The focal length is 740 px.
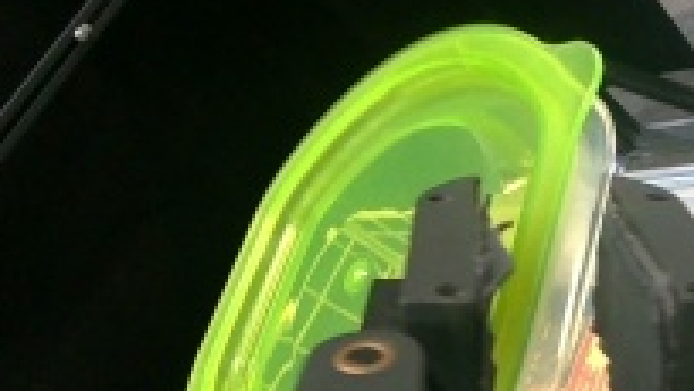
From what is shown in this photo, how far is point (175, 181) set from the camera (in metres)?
1.234

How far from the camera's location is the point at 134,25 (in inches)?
46.95

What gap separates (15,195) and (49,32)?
23.6cm

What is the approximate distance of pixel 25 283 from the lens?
113.6cm

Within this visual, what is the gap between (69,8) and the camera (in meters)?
1.145

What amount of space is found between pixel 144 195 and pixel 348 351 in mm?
1175

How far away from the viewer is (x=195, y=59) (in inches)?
48.97

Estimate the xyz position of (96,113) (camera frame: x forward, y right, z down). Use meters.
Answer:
(1.174, -0.362, -0.121)

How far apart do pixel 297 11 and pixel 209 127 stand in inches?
10.24

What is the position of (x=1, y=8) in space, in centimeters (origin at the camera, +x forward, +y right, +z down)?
(110.1, -46.2, -25.6)

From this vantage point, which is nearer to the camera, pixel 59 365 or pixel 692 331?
pixel 692 331

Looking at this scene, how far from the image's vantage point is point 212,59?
125.9 cm

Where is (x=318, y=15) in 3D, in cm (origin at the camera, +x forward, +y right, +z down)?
(134.2, -4.5, -32.0)

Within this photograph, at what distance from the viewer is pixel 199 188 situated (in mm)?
1251

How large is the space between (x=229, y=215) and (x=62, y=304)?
0.277 metres

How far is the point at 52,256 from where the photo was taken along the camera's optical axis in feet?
3.774

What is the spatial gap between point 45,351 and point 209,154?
1.230 feet

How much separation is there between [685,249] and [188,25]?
4.001 ft

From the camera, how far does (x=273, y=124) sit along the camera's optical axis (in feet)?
4.294
